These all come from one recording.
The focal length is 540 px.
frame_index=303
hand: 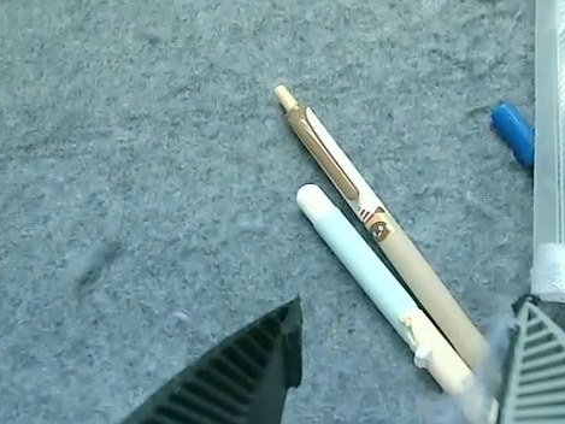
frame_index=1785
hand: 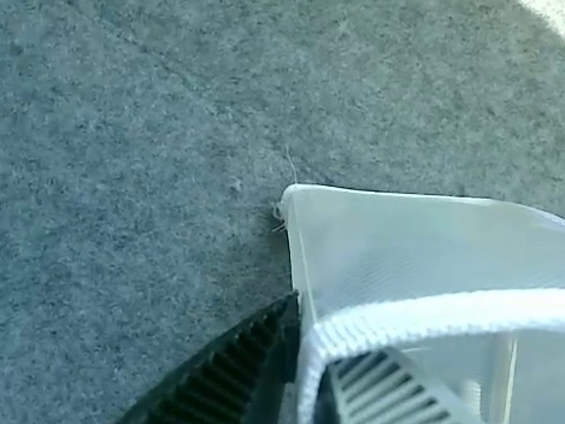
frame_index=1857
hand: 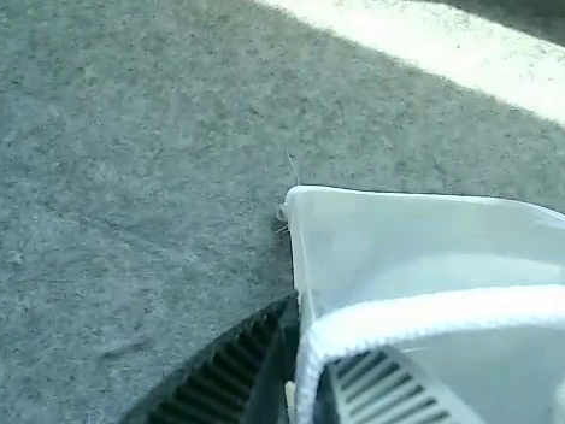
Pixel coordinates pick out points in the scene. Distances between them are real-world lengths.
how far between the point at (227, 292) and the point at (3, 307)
4.6 inches.

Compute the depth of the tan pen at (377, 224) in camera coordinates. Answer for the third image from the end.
8.0 inches.

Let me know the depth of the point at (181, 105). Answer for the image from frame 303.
9.6 inches.

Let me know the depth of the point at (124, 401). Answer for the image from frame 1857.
11.2 inches.

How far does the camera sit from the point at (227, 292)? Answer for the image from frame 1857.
11.7 inches.

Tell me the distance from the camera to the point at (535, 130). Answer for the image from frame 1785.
12.0 inches.

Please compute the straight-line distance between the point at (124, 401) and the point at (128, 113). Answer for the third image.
6.2 inches.

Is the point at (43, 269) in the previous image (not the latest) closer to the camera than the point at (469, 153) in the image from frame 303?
Nope.

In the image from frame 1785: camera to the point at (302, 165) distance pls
12.1 inches.

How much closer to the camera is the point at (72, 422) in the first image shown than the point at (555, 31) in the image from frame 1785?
3.5 inches.

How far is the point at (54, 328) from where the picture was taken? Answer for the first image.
9.3 inches.

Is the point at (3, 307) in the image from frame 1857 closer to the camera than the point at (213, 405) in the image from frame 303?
Nope.

